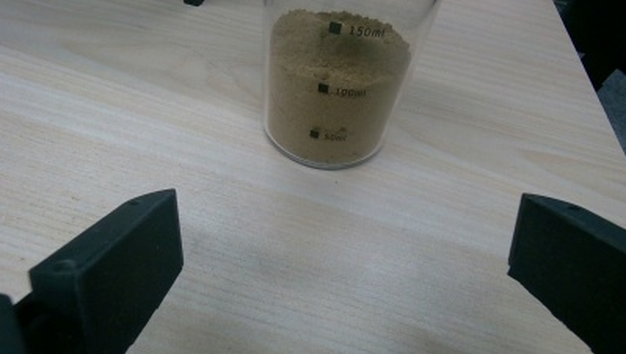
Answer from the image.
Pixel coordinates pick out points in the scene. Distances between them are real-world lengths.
(1) how far is it the point at (211, 151) to the point at (184, 204)
Solution: Just about 1.1 in.
(2) Need the farther of the point at (215, 130) and the point at (184, 204) from the camera.
Solution: That's the point at (215, 130).
(3) Work out how far the point at (272, 124) is from the camera's viewpoint.
Solution: I'd say 5.8 in.
